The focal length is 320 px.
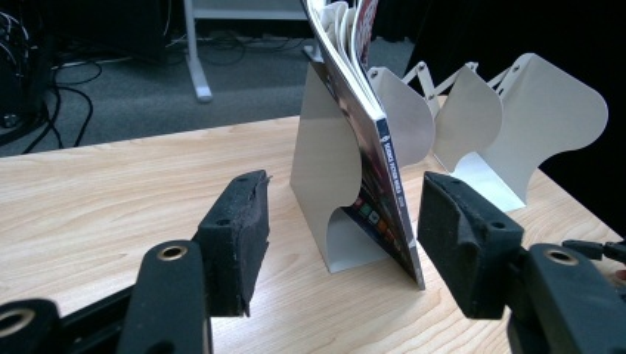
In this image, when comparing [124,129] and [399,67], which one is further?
[399,67]

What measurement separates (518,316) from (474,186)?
0.462 meters

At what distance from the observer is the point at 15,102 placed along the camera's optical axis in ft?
3.913

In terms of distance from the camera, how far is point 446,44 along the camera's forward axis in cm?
132.6

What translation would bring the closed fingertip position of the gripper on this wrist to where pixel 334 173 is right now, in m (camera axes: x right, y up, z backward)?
(0.010, 0.011, -0.176)

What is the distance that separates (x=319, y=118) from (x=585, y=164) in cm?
120.6

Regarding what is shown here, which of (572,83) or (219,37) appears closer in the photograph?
(572,83)

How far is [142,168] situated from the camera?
1.317 ft

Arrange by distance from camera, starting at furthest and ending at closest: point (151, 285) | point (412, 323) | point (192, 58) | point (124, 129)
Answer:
1. point (192, 58)
2. point (124, 129)
3. point (412, 323)
4. point (151, 285)

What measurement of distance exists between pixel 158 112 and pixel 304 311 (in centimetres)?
139.7

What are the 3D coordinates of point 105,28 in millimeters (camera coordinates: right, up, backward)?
(-967, 694, -1480)

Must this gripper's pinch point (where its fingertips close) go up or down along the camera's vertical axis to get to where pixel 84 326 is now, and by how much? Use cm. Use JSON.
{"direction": "down", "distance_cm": 2.0}

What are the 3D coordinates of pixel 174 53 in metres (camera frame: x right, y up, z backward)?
(-0.787, 0.705, -1.816)

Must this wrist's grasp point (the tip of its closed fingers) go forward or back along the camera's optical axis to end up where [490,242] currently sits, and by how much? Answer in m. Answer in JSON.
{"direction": "back", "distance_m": 0.045}

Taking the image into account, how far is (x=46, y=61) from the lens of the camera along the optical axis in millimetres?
1418

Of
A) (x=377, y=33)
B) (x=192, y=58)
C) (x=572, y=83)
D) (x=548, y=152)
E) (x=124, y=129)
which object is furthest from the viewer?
(x=377, y=33)

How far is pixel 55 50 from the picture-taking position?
1.555 meters

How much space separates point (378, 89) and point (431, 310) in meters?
0.252

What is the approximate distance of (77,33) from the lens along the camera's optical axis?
60.52 inches

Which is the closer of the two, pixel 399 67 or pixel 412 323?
pixel 412 323

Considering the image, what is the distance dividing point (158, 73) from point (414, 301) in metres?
1.745

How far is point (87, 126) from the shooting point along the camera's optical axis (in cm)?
132.1

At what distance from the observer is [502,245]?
69mm

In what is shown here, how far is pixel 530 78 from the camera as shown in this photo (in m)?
0.440

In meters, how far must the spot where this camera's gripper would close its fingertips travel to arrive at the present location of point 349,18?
0.172

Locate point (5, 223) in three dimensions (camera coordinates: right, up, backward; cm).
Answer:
(-31.3, -4.7, -32.4)

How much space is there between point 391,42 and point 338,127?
2.455 m
